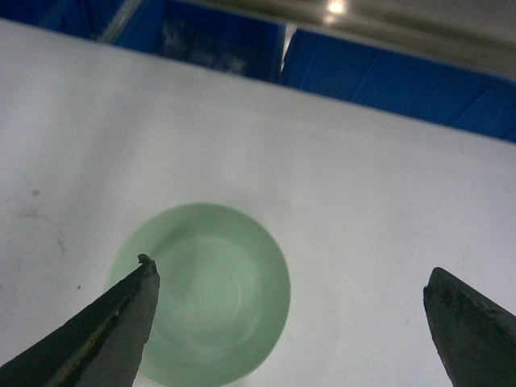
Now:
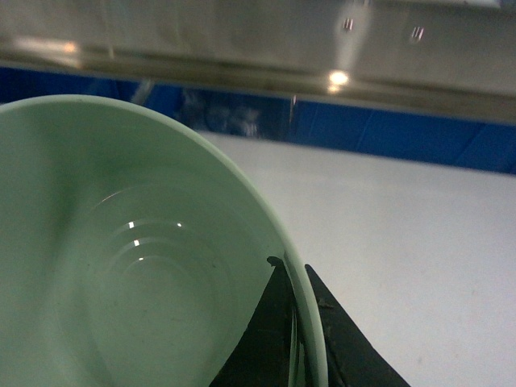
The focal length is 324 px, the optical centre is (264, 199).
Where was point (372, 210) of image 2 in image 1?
[369, 166]
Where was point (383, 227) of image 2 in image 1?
[380, 184]
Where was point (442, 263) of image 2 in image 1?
[437, 224]
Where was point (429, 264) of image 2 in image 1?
[424, 224]
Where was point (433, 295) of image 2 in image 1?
[427, 256]
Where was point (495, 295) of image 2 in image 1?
[487, 259]
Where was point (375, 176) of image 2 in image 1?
[374, 130]
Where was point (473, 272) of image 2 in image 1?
[468, 236]
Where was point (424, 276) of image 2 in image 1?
[419, 237]
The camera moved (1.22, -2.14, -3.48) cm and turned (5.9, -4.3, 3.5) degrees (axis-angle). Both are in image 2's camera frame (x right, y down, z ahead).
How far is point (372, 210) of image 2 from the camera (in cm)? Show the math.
Same point in image 1: (369, 166)
Lens distortion: small
With the camera's turn undone = (369, 166) rotated by (-5.9, 4.3, -3.5) degrees = (395, 192)
Parallax in x = 395 - 372 = 23 px
Pixels from centre = 395 - 264 = 131 px
Depth = (focal length * move right - pixels from centre * move ahead) / parallax = (324 * 1.22 - 131 * (-3.48)) / 23 = (395.28 - (-455.88)) / 23 = 851.16 / 23 = 37.0 cm
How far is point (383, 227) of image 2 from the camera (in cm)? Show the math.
Same point in image 1: (380, 184)
Lens distortion: small
With the camera's turn undone = (380, 184) rotated by (-5.9, 4.3, -3.5) degrees = (408, 209)
Parallax in x = 408 - 383 = 25 px
Pixels from centre = 408 - 264 = 144 px
Depth = (focal length * move right - pixels from centre * move ahead) / parallax = (324 * 1.22 - 144 * (-3.48)) / 25 = (395.28 - (-501.12)) / 25 = 896.4 / 25 = 35.9 cm
